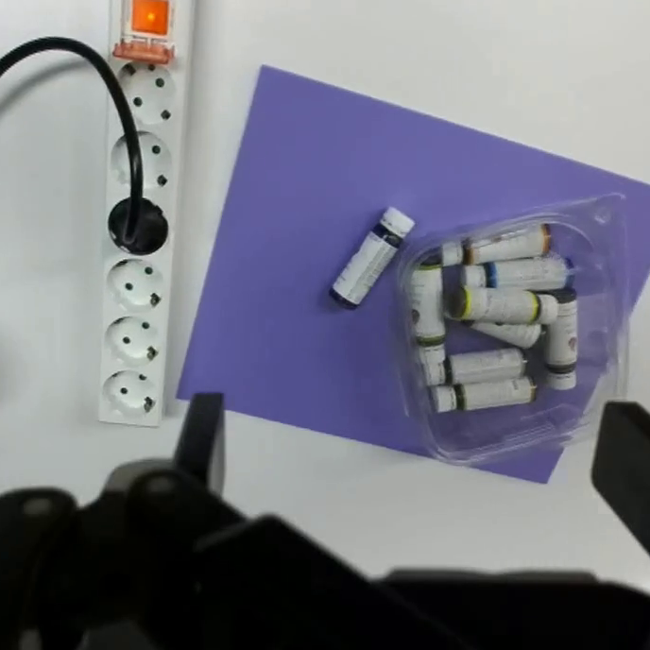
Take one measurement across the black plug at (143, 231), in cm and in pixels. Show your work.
True size ≈ 4.0 cm
Opposite edges: (116, 204), (159, 248)
Size in pixels = √((159 − 116)² + (248 − 204)²) = 62 px
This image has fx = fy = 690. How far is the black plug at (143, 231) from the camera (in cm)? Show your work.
Depth = focal length × true size / size in pixels = 690 × 4.0 / 62 = 44.5 cm
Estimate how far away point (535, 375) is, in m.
0.552
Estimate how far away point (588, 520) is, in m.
0.633
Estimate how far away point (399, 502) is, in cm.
61.5
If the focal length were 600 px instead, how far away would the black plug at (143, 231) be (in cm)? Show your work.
Depth = focal length × true size / size in pixels = 600 × 4.0 / 62 = 38.7 cm
